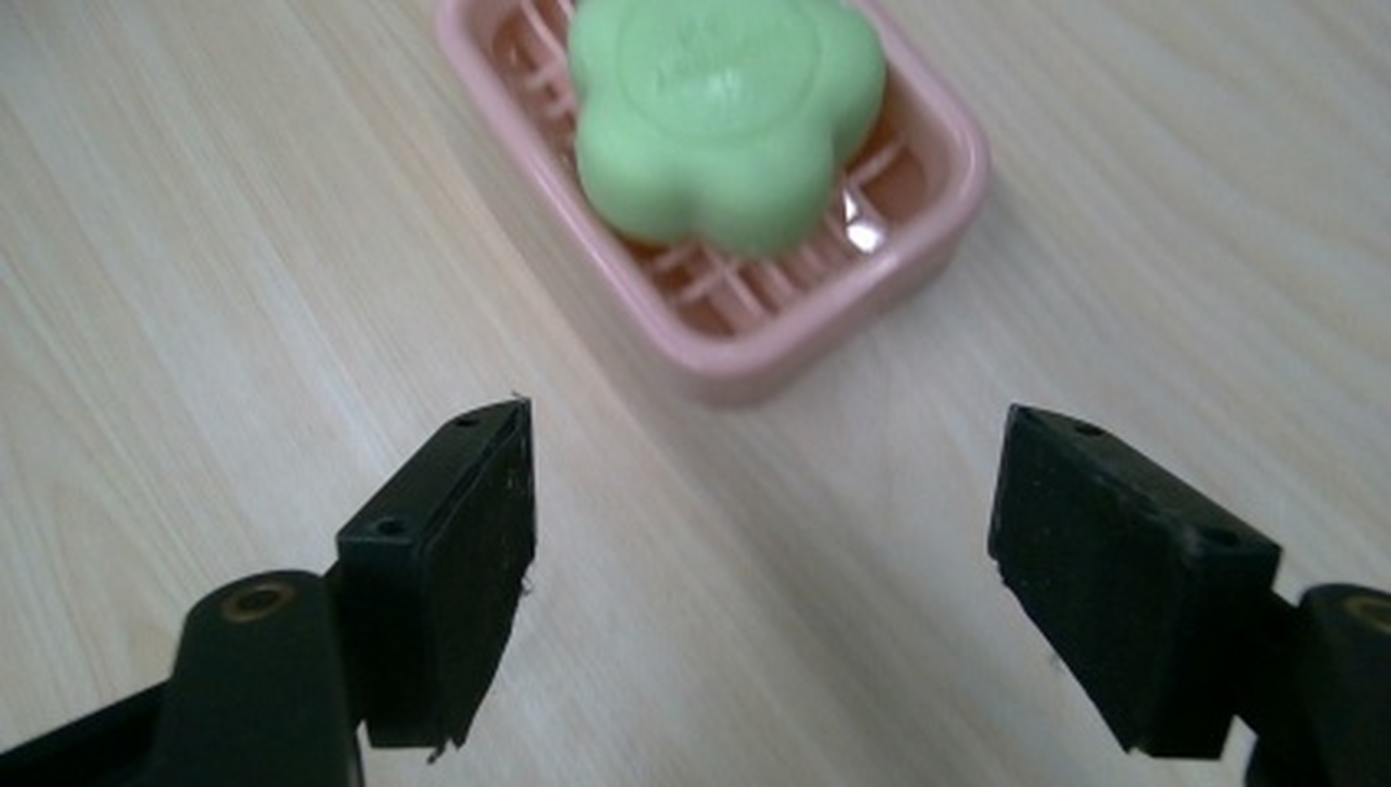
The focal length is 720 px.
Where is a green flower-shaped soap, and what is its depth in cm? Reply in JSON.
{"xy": [726, 86], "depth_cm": 13.2}
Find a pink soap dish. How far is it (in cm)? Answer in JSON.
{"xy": [736, 319], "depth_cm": 15.6}
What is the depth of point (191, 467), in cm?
18.4
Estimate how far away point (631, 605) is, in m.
0.17
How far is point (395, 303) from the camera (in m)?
0.19
